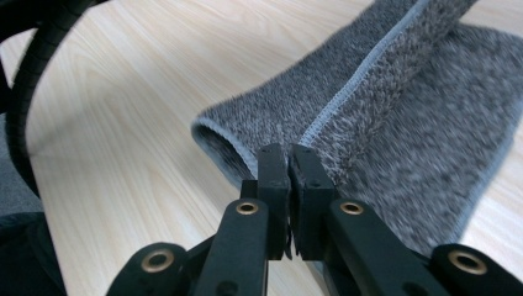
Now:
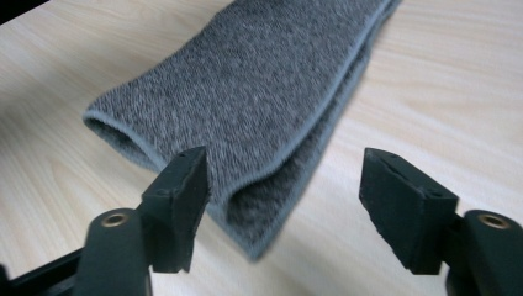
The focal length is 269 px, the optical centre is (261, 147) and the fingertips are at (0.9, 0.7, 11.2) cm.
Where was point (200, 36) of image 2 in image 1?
[307, 56]
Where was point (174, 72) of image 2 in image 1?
[279, 87]
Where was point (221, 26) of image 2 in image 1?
[328, 47]
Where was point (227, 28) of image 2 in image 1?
[335, 50]
